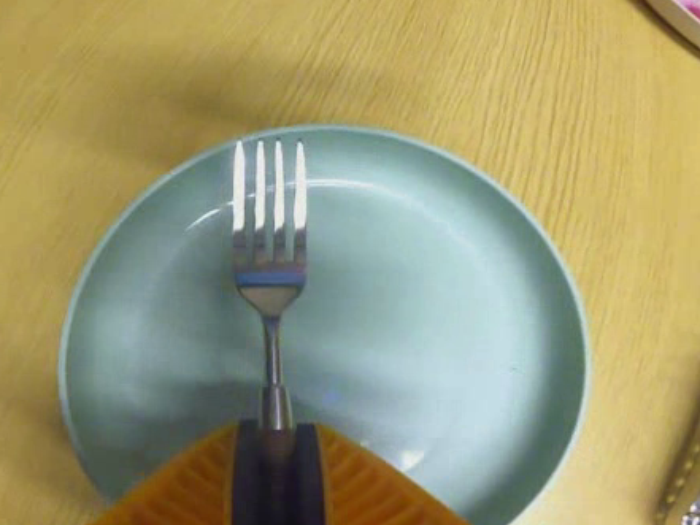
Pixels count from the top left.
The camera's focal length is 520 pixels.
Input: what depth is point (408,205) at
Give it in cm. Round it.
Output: approximately 22 cm
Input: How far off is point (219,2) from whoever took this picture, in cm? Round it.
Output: approximately 27 cm
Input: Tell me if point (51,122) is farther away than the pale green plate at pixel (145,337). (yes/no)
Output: yes
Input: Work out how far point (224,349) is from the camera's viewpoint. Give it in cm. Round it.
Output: approximately 20 cm
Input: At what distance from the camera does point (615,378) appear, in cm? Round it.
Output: approximately 21 cm
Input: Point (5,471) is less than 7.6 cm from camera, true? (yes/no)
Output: no
